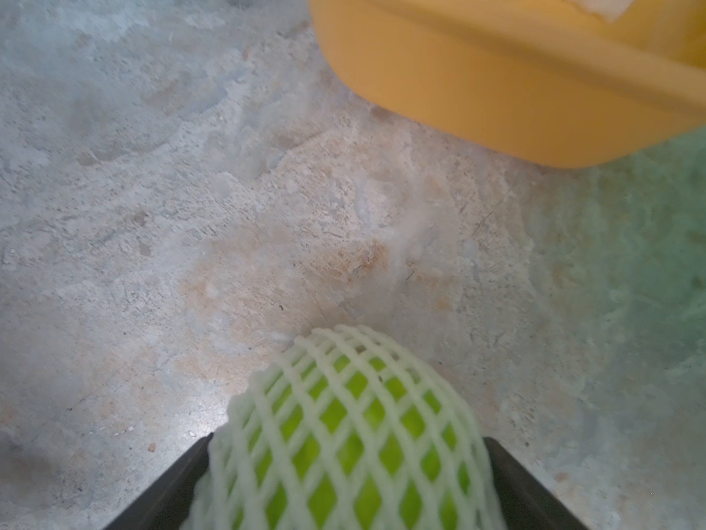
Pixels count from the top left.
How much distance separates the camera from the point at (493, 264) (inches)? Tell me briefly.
Approximately 5.2in.
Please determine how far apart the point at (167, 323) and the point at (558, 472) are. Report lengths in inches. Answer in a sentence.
The distance is about 7.2in.
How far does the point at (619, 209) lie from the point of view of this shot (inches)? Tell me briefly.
Approximately 5.2in.
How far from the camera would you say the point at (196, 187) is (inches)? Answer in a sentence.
I'd estimate 5.2in.
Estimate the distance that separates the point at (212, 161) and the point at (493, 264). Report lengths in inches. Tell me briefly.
Just about 5.2in.
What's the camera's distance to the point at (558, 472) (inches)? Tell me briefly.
5.0in.
